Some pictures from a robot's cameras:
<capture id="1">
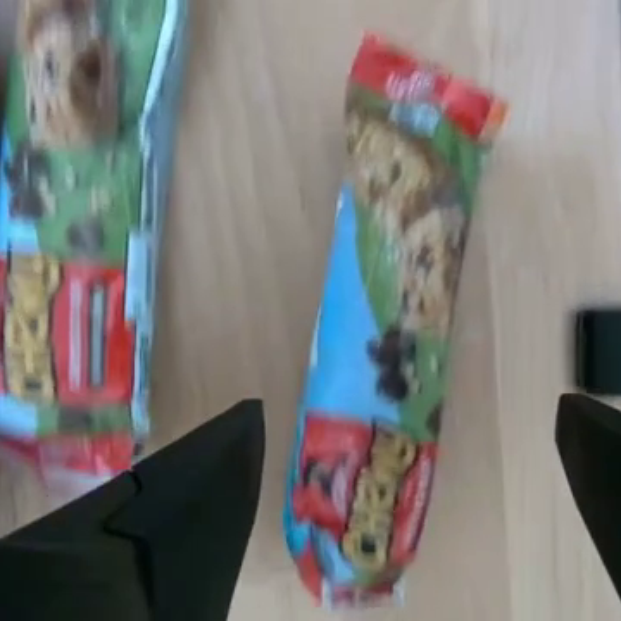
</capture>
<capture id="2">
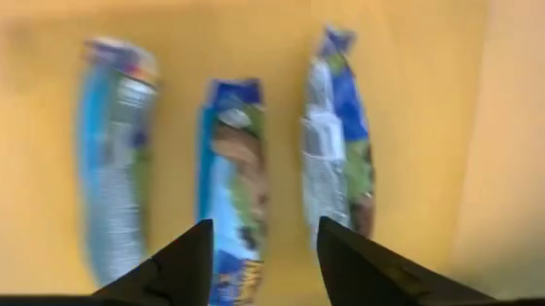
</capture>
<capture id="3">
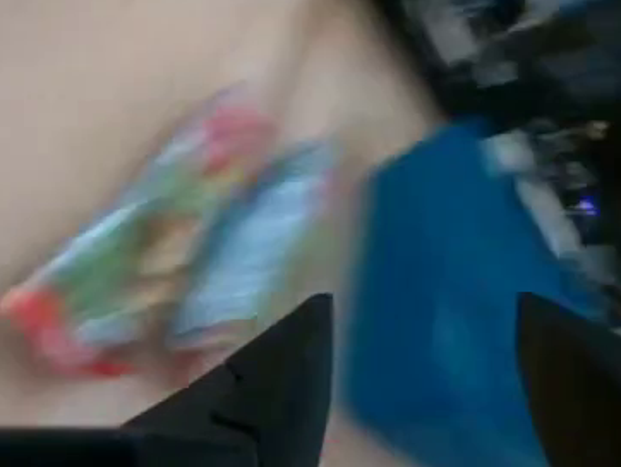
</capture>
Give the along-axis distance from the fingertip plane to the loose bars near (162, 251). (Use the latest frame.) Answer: approximately 65 millimeters
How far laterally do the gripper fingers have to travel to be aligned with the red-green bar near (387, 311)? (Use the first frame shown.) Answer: 3 millimeters left
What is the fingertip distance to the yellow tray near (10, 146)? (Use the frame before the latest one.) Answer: approximately 134 millimeters
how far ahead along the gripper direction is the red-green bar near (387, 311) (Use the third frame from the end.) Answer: approximately 18 millimeters
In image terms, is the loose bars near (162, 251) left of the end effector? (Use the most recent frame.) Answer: yes
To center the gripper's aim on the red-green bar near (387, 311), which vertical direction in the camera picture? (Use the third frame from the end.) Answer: up
